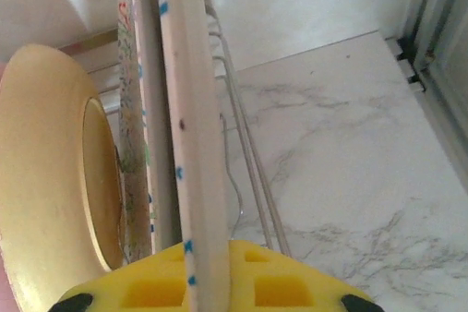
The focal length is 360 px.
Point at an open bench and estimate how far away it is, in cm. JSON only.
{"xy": [354, 151], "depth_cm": 32.6}
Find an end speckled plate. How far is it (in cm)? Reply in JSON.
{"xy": [188, 124], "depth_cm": 5.5}
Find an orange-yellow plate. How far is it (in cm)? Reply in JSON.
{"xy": [50, 170], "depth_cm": 17.3}
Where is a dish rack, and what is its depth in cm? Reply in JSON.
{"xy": [248, 160], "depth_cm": 34.6}
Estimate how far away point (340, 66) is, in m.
0.371
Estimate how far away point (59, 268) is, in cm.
17.2
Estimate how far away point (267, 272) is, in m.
0.072
